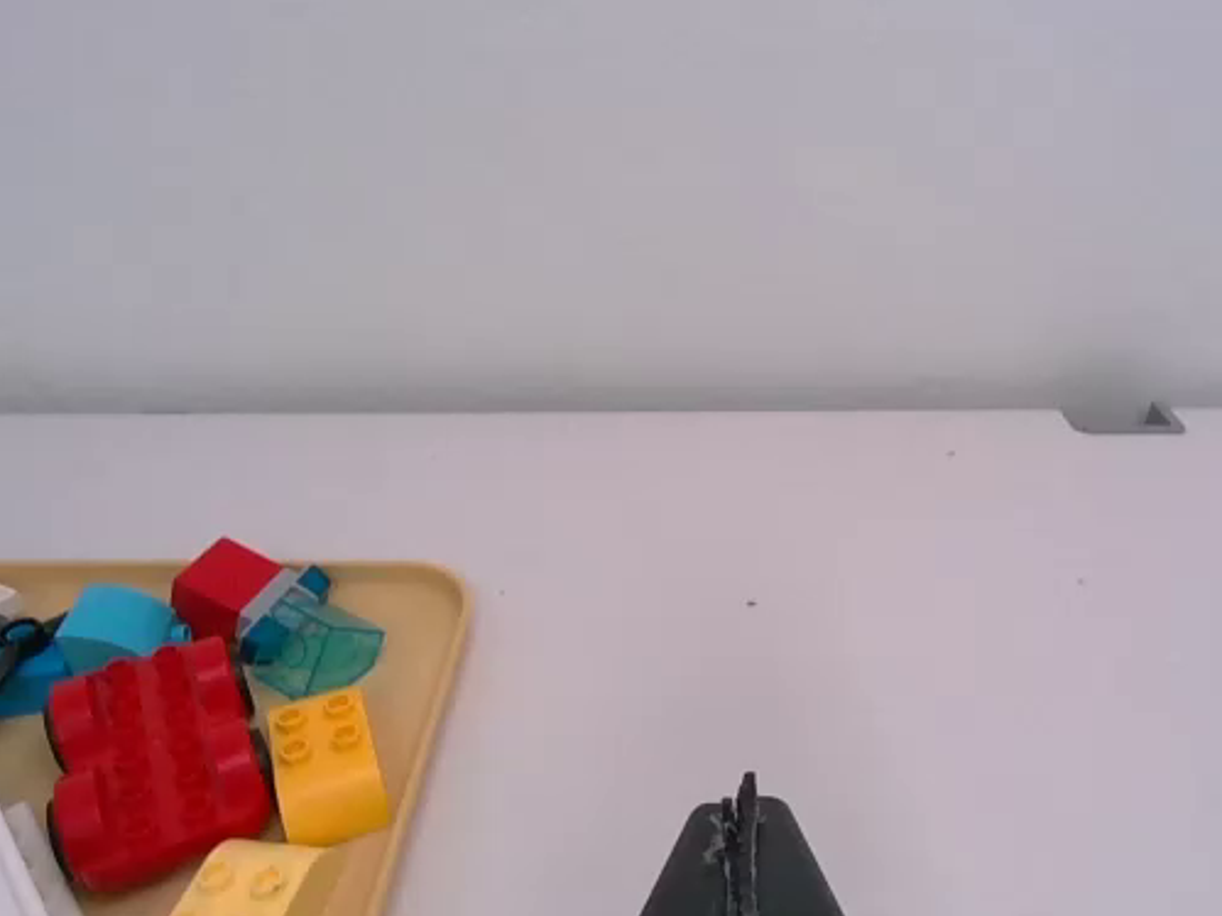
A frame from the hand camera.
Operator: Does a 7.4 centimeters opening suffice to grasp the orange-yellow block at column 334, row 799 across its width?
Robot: yes
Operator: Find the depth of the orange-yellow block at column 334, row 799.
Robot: 30.9 centimeters
